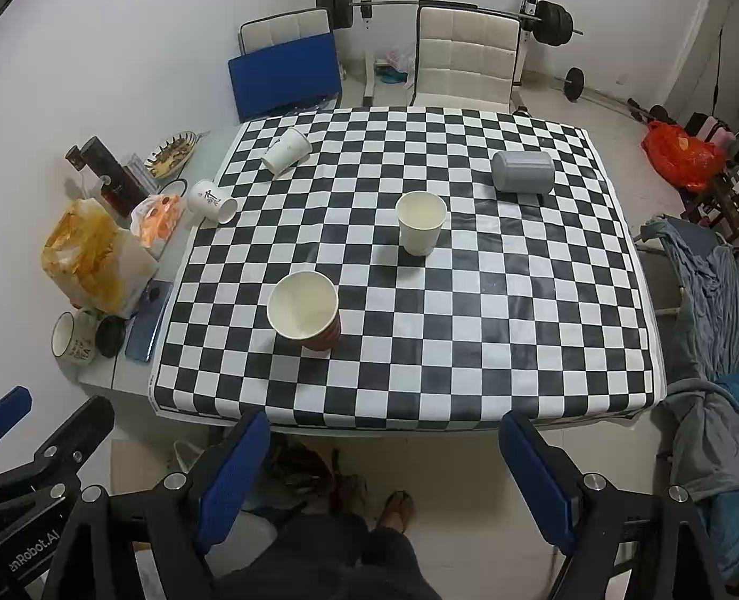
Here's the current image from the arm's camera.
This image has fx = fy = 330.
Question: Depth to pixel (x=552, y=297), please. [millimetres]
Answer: 487 millimetres

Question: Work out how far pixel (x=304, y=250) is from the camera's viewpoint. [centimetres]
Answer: 56.3 centimetres

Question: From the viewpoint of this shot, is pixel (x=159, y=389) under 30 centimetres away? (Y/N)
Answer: N

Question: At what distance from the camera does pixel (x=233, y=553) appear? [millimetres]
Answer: 593 millimetres

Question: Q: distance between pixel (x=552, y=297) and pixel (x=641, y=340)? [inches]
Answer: 8.0 inches

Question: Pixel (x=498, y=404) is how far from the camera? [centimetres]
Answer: 43.0 centimetres

